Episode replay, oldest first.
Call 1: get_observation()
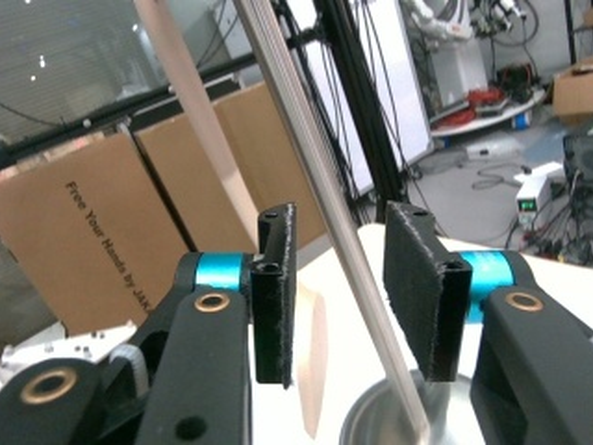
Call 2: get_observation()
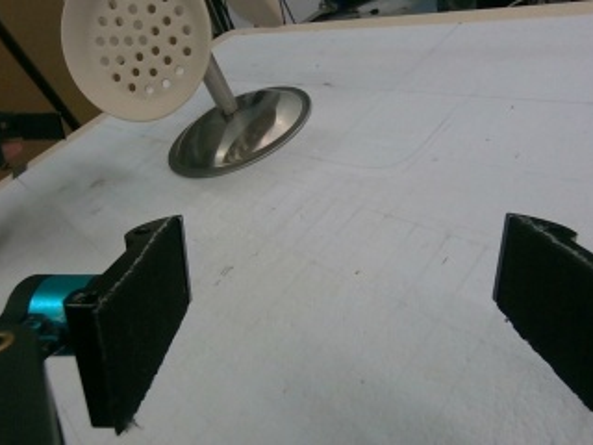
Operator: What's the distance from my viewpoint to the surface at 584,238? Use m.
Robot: 0.18 meters.
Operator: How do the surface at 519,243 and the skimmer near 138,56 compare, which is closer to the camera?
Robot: The surface at 519,243.
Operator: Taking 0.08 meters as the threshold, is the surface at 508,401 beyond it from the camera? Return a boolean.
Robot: True
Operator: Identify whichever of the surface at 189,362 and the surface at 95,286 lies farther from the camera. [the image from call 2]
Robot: The surface at 189,362.
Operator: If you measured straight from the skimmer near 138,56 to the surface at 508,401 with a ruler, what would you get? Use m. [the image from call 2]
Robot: 0.32 meters.
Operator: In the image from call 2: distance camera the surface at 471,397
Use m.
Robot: 0.15 meters.
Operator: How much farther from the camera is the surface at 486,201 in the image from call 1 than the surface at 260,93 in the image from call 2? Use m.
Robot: 1.56 meters.
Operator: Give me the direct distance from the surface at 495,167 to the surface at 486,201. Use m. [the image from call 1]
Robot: 0.38 meters.
